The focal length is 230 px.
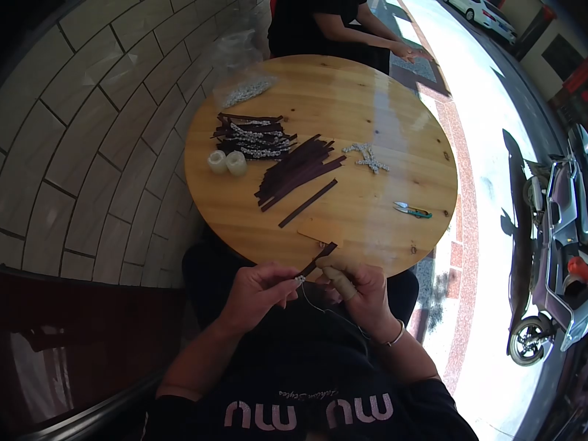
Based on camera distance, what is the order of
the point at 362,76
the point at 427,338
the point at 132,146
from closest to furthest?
1. the point at 132,146
2. the point at 362,76
3. the point at 427,338

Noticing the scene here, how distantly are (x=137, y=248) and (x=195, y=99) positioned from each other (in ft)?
1.68

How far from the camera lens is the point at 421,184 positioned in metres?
0.51

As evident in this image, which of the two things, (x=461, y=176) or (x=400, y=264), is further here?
(x=461, y=176)

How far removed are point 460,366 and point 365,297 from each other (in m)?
1.25

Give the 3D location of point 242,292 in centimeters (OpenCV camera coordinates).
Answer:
(-6.4, 8.7, 26.0)

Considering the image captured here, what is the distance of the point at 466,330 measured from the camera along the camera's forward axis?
87.4cm

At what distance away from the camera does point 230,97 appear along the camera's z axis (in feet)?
1.80

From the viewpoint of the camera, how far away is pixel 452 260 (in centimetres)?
97.5

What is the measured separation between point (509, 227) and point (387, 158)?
1697mm

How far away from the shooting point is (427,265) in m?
0.96

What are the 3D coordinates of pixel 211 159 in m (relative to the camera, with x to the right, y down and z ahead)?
(-0.177, -0.134, 0.449)

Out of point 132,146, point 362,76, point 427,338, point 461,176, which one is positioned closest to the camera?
point 132,146

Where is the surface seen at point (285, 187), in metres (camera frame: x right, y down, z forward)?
(-0.019, -0.069, 0.473)

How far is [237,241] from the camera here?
44.4 cm

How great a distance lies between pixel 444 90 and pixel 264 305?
233.0 centimetres

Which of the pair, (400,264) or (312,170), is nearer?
(400,264)

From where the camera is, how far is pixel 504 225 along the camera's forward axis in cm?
121.4

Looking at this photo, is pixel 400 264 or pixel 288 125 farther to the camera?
pixel 288 125

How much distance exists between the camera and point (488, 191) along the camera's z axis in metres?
1.29

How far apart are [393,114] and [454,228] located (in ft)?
2.74

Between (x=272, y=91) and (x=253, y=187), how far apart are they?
1.062ft

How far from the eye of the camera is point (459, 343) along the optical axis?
0.85m
